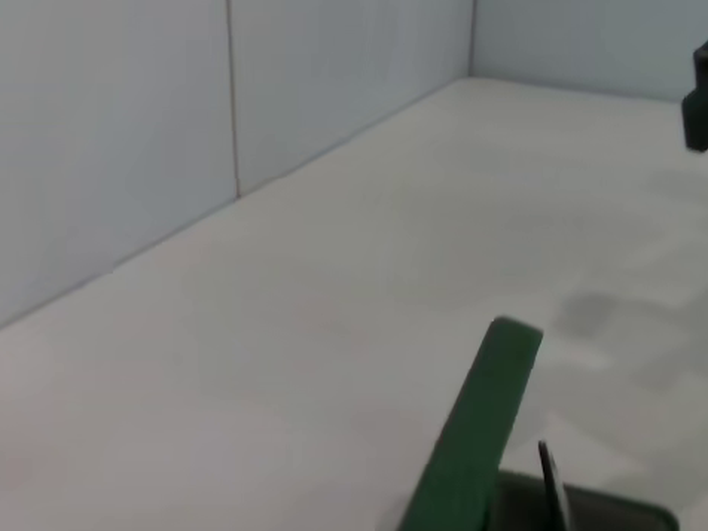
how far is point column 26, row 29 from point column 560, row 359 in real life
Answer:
Somewhere around 10.7 in.
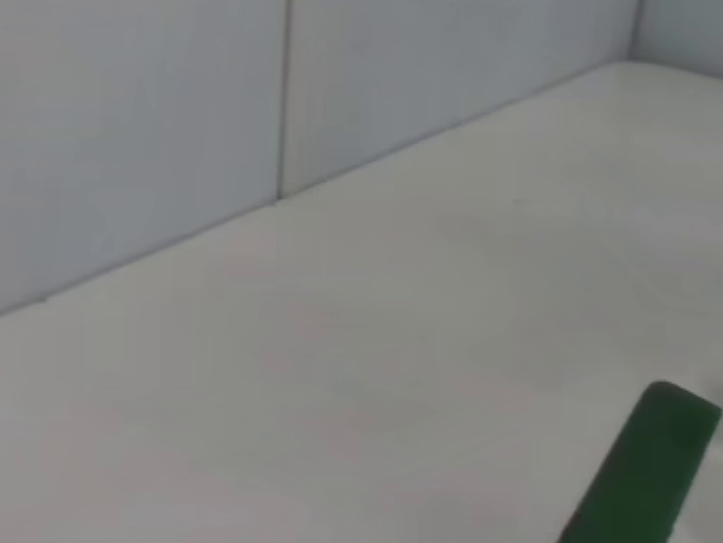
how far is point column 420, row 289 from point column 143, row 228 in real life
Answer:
Somewhere around 4.2 in.
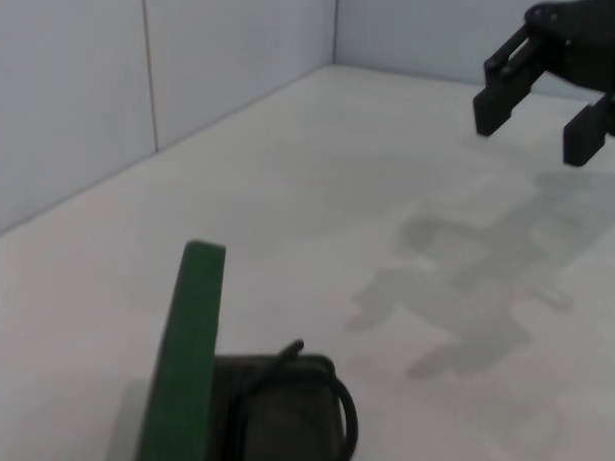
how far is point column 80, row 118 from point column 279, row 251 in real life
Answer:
Somewhere around 6.6 in.
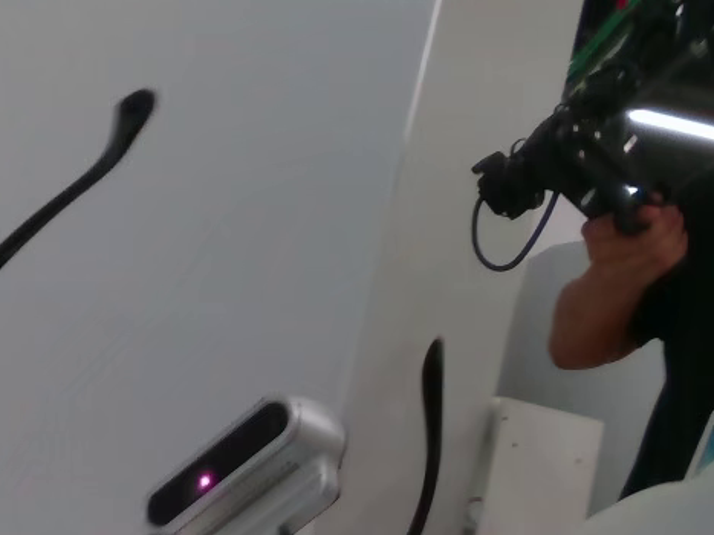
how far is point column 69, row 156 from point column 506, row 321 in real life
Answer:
Somewhere around 49.3 in.
